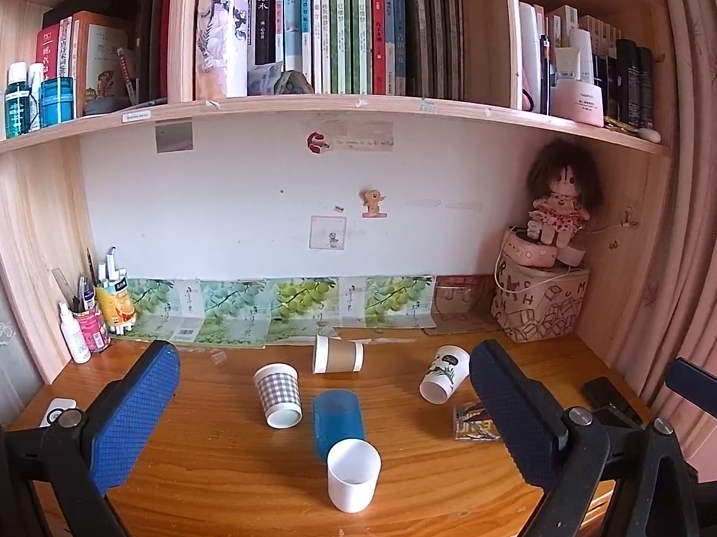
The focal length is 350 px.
Please determine how far apart the grey checked cup @ (277, 395) and the patterned box @ (540, 307) are.
=> About 54.5 cm.
Please determine how far apart the brown paper cup @ (336, 354) and the blue cup @ (336, 421) are.
=> About 15.7 cm.
Please determine how far apart the wooden desk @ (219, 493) and the plain white cup @ (352, 475) are.
=> About 18.7 cm.
The brown paper cup @ (336, 354) less wide than 13 cm?
=> Yes.
How far away does the wooden desk sit from the point where this was shot?
=> About 35.1 cm.
